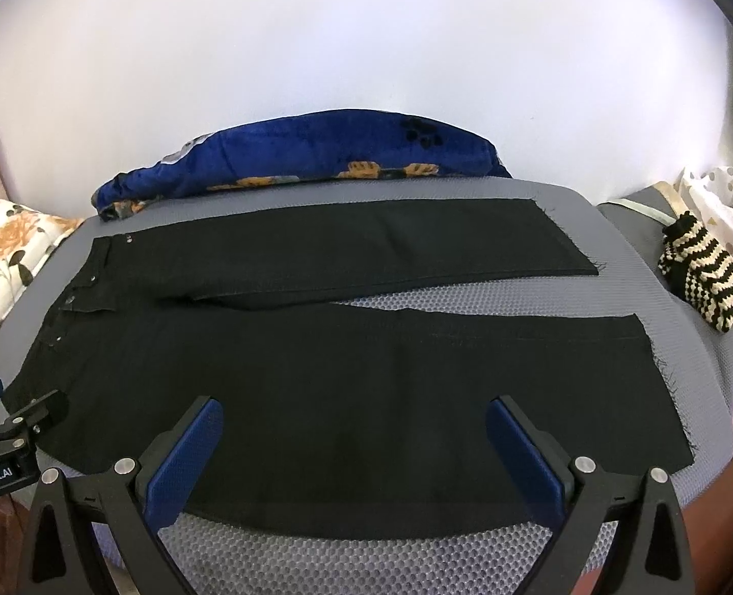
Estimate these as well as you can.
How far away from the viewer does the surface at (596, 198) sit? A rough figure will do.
24 inches
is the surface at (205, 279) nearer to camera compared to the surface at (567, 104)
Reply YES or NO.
YES
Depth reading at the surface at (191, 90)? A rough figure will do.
18 inches
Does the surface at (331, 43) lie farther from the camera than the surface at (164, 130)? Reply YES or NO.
NO
